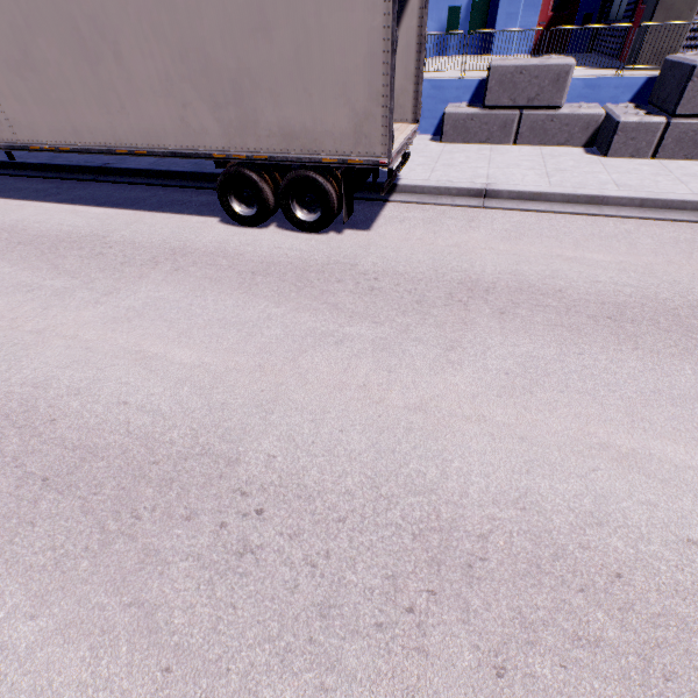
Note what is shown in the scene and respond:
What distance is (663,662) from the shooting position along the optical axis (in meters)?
2.13

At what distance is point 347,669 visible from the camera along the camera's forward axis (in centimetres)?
216

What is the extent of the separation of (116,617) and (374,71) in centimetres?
643

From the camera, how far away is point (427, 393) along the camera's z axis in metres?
3.81

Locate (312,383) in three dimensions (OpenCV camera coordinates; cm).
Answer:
(-39, 37, 399)

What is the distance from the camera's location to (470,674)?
2.12 meters

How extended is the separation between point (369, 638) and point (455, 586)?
0.65 meters

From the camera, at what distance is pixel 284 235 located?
698 cm

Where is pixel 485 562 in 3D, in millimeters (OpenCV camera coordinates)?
(959, 1500, 2574)

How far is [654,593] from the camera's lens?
2.39 meters

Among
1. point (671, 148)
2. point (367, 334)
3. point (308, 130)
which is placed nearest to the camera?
point (367, 334)

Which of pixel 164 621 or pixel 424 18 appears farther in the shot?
pixel 424 18

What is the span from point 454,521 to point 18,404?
177 inches

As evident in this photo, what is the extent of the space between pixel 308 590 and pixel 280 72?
21.0 ft

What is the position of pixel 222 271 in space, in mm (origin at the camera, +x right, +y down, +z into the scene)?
(-2019, -1230, 5994)

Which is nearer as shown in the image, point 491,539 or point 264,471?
point 491,539

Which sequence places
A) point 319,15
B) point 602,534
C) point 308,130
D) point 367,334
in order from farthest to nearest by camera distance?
1. point 308,130
2. point 319,15
3. point 367,334
4. point 602,534

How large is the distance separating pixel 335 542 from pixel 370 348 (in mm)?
2239

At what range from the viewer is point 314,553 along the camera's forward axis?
2666 mm

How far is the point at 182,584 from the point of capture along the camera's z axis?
254cm

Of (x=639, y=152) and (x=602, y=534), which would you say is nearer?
(x=602, y=534)

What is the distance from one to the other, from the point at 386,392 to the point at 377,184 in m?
6.09

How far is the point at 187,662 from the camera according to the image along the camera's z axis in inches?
87.2
